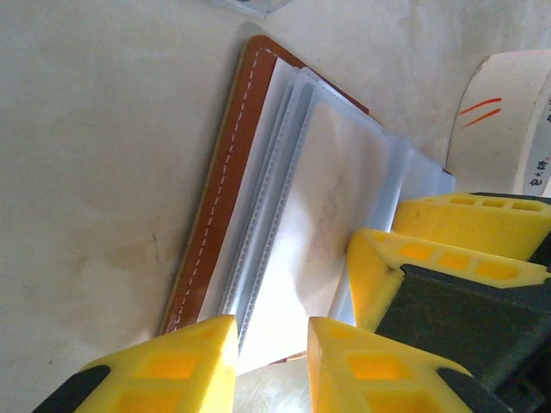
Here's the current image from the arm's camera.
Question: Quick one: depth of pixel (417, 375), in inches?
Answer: 2.4 inches

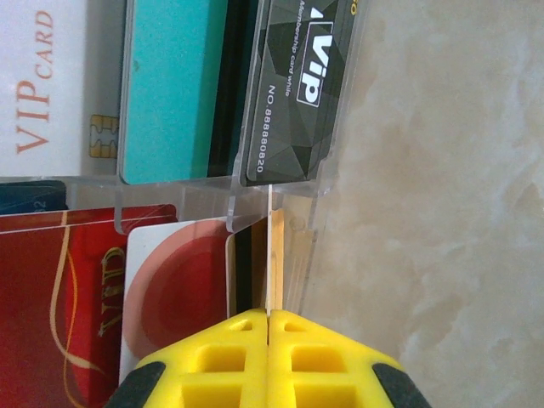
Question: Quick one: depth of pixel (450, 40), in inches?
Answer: 5.1 inches

